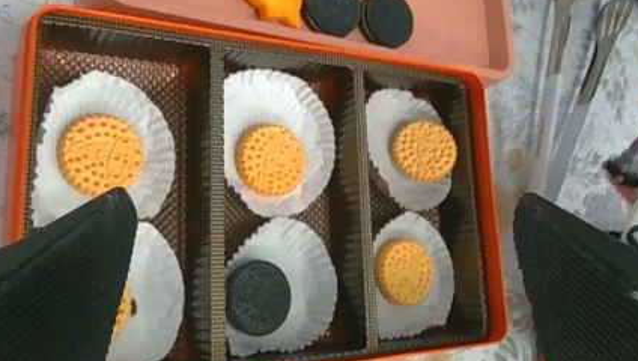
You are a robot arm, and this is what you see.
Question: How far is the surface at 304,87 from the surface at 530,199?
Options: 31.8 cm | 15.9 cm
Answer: 31.8 cm

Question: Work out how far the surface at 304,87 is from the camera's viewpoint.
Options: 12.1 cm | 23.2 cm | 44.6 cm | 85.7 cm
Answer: 44.6 cm

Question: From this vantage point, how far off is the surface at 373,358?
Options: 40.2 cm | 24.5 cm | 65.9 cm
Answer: 40.2 cm

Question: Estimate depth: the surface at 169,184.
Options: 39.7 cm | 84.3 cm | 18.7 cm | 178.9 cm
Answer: 39.7 cm

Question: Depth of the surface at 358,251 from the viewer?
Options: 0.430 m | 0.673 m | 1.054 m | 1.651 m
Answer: 0.430 m

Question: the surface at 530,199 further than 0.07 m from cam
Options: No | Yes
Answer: Yes

